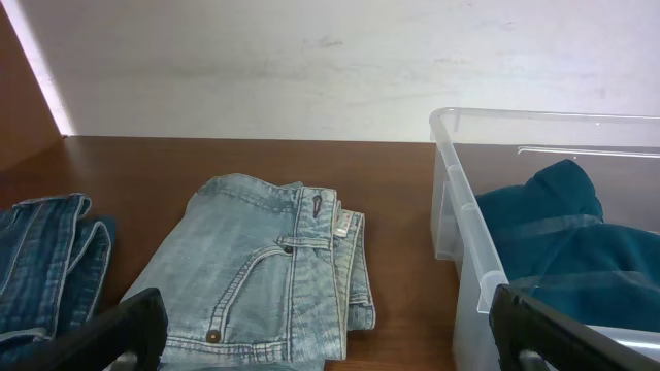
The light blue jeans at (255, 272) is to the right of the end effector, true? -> No.
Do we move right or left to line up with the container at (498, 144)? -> Confirmed: right.
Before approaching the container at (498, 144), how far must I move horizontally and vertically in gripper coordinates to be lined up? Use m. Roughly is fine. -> The gripper should go 0.18 m right and 0.05 m down.
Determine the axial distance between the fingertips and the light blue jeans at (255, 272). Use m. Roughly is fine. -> Roughly 0.16 m ahead of the tips.
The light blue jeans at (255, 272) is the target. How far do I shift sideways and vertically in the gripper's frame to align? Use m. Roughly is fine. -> Move 0.07 m left and 0.13 m down.
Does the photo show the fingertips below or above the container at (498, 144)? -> The fingertips appear below the container at (498, 144) in the photo.
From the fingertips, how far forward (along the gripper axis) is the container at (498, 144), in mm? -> Roughly 272 mm ahead of the tips.
